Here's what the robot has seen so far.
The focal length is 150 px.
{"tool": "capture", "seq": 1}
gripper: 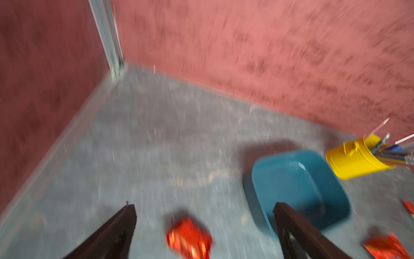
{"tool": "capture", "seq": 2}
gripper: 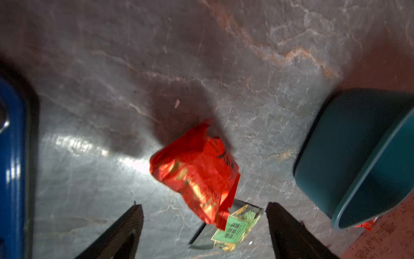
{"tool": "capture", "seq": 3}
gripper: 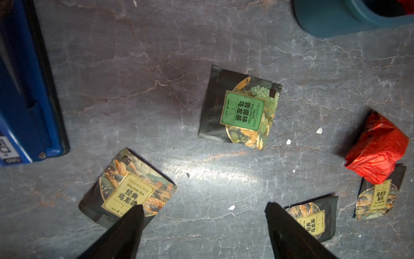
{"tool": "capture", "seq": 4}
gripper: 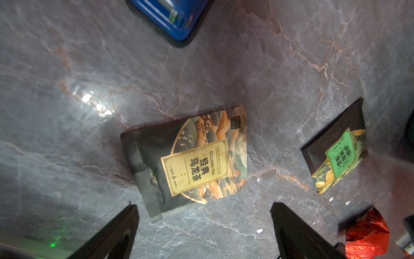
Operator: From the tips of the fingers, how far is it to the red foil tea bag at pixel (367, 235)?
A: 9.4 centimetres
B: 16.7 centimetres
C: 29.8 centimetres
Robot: C
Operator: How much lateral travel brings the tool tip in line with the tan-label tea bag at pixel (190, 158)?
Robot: left by 1.1 centimetres
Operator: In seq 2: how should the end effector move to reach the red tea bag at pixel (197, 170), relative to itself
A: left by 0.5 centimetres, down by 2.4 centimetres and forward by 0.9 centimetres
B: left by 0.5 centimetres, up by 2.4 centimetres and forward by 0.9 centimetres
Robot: B
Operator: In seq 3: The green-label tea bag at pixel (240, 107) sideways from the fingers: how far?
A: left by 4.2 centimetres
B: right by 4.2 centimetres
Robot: B
